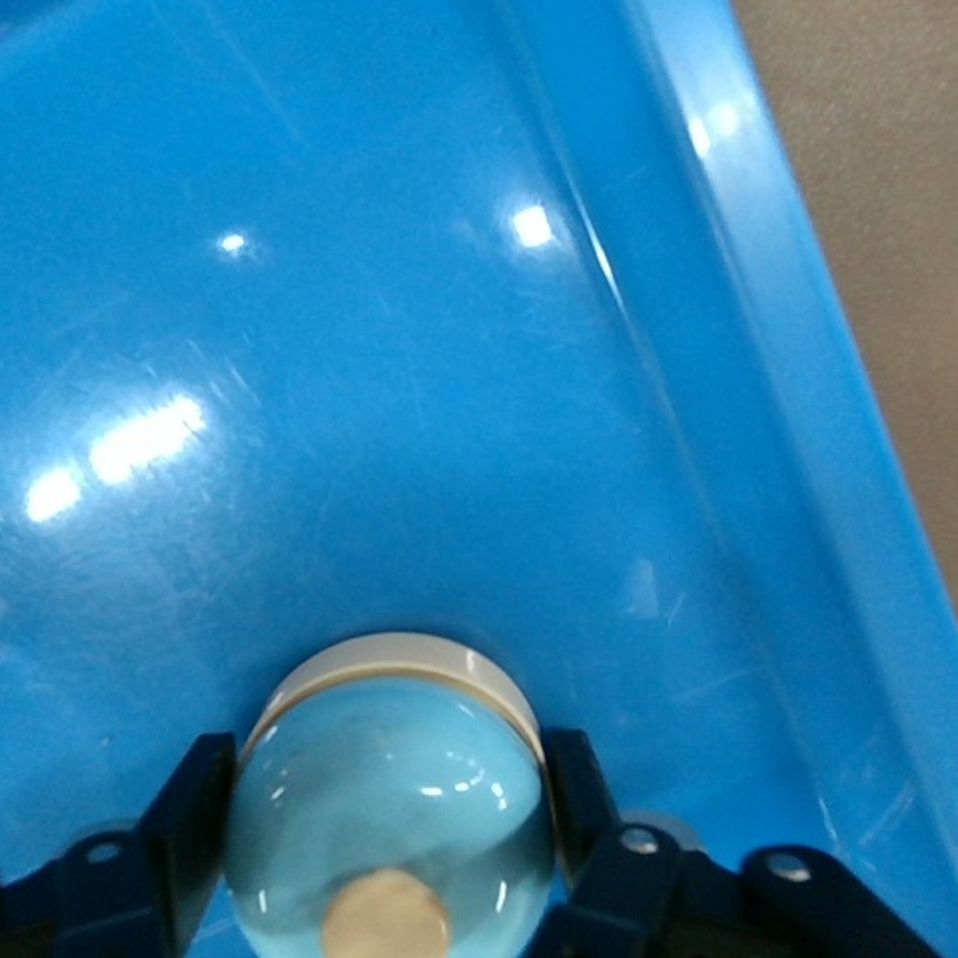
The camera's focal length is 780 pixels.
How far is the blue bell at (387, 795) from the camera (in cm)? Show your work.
Actual size ≈ 5.4 cm
Opposite edges: (232, 795), (549, 795)
Apparent size = 549 − 232 = 317 px
Depth = focal length × actual size ÷ apparent size = 780 × 5.4 ÷ 317 = 13.3 cm
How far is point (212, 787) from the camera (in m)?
0.139
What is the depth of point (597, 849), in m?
0.112
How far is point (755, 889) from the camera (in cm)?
10.2
